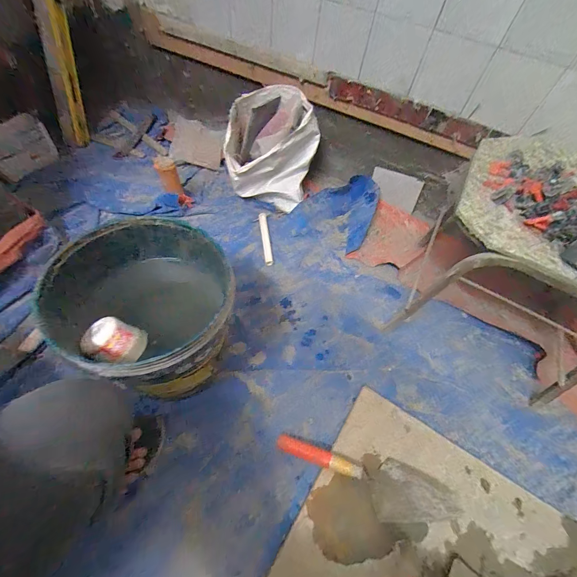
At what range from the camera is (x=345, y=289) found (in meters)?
0.898

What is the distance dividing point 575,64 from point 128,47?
1.279 m

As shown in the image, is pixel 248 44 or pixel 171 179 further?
pixel 171 179

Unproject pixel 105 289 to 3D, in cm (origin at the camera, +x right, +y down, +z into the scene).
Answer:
(-43.8, 0.3, 69.4)

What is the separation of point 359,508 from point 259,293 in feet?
1.828

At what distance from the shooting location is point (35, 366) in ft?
2.378

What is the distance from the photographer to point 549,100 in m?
0.656

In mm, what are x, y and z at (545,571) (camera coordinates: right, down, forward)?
(483, 532, 544)

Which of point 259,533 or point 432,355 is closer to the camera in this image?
point 259,533

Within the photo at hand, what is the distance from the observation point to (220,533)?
22.49 inches

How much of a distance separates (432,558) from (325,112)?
1104 millimetres

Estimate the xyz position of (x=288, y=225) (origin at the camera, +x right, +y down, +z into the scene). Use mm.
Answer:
(1, -215, 980)

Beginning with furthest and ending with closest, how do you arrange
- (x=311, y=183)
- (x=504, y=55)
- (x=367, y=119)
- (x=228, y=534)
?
(x=311, y=183) → (x=367, y=119) → (x=504, y=55) → (x=228, y=534)

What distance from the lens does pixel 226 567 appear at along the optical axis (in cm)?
54.5

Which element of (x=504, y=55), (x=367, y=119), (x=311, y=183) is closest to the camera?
(x=504, y=55)

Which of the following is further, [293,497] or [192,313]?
[192,313]

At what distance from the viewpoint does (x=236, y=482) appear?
23.95 inches

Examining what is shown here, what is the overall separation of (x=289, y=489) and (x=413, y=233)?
2.745 feet

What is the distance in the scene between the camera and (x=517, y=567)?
1.789 feet

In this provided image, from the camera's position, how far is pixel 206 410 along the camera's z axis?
0.679 meters

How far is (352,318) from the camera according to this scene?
2.754ft

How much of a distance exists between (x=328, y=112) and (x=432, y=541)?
1.082 meters

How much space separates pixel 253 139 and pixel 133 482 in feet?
3.250
